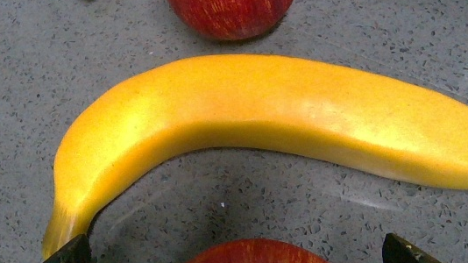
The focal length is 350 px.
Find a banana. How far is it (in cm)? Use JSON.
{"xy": [377, 124], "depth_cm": 13.1}
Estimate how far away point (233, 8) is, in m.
0.154
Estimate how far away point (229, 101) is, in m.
0.142
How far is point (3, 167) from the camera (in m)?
0.187
